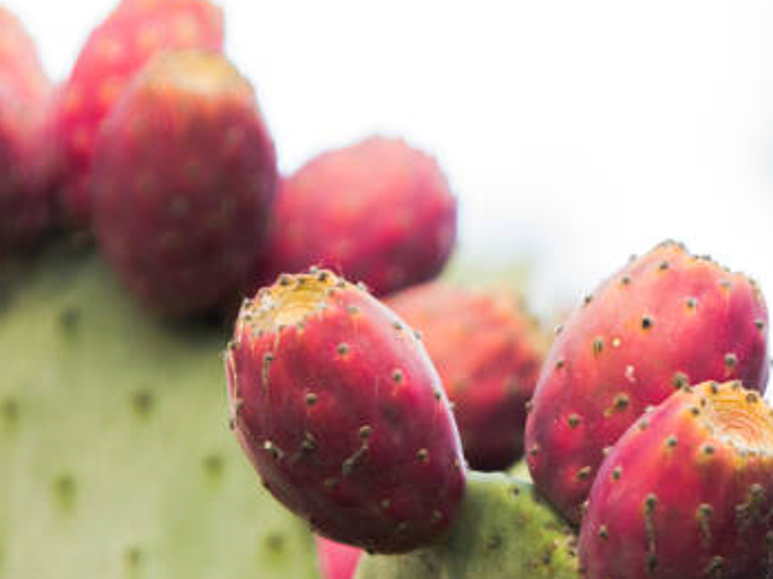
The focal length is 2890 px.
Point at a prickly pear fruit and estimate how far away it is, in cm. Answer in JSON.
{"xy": [639, 361], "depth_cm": 66.3}
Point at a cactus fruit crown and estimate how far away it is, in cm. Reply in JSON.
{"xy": [195, 71], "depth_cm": 81.7}
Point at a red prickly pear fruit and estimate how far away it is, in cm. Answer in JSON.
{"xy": [343, 414], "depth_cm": 64.2}
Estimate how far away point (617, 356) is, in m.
0.67
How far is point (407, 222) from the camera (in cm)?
85.9
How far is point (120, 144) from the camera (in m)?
0.83
